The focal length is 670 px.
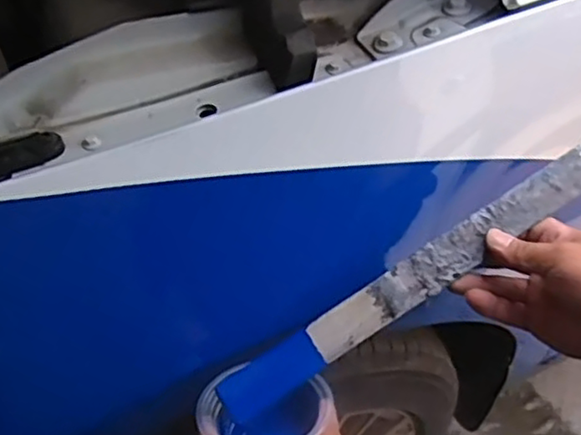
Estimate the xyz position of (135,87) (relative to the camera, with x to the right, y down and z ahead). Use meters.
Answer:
(-0.118, -0.099, 0.519)

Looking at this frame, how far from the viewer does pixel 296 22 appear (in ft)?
1.631

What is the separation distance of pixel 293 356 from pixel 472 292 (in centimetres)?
13.8

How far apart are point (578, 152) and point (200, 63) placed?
11.83 inches

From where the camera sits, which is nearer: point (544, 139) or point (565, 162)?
point (565, 162)

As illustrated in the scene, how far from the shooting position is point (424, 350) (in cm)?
77.4

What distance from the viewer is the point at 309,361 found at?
46.4 centimetres

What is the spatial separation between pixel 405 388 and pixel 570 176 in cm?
36.0

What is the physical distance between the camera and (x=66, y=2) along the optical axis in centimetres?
56.3

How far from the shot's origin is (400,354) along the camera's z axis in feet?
2.400

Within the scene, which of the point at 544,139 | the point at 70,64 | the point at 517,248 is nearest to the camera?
the point at 517,248

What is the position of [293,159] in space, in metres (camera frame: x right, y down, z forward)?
(0.004, -0.087, 0.996)

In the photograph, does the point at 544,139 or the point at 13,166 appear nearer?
the point at 13,166

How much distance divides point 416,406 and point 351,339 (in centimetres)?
38.2

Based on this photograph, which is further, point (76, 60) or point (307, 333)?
point (76, 60)

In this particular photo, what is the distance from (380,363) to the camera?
70.9 centimetres

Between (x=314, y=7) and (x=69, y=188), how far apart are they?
0.269 meters

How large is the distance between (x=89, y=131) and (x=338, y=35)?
22.0 cm

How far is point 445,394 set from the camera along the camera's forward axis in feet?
2.756

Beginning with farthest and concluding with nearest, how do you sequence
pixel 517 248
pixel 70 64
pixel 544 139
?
pixel 544 139 > pixel 70 64 > pixel 517 248

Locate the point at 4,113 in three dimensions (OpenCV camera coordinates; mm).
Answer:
(-210, -77, 503)

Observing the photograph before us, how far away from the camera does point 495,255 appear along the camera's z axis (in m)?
0.476

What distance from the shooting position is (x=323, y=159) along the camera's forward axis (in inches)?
40.36
